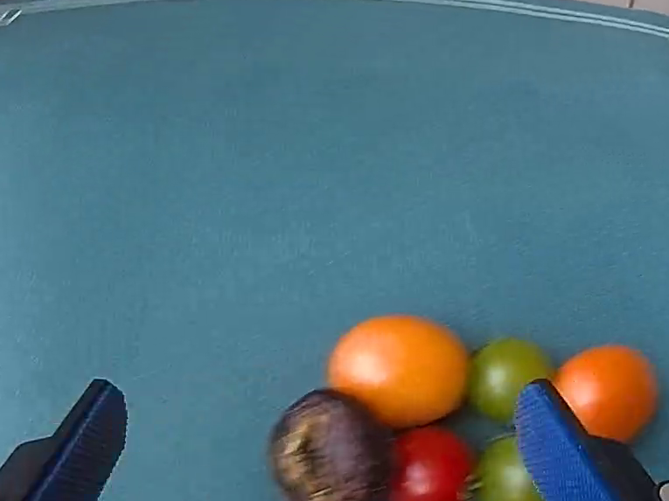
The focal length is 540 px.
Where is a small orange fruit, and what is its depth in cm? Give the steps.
Location: (401, 365)
Edge pixels: (350, 330), (457, 405)
Apparent span = sqrt((457 - 350)^2 + (405 - 330)^2) = 131 px
Real span: about 4.1 cm
Depth = focal length * real span / apparent span = 540 * 4.1 / 131 = 16.9 cm
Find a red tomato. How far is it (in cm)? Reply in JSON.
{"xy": [426, 487], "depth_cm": 14.1}
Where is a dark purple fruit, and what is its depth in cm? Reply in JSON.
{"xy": [329, 455], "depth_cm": 13.5}
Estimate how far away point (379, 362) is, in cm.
15.7
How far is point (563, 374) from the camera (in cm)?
16.3
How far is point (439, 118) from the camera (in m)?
0.280
